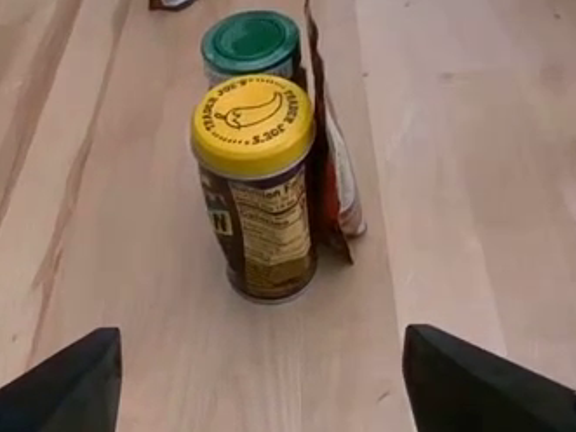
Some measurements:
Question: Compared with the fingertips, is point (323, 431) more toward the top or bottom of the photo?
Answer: bottom

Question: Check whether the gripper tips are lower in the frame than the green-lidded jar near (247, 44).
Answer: yes

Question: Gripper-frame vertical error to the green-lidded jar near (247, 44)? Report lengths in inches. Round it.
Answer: 2 in up

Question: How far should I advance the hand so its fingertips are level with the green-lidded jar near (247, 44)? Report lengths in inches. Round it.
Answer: ~7 in

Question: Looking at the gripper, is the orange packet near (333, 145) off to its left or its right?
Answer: right

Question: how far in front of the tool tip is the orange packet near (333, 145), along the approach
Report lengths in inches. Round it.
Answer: ~5 in

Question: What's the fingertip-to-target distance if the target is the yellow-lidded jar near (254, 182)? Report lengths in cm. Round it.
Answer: ~12 cm

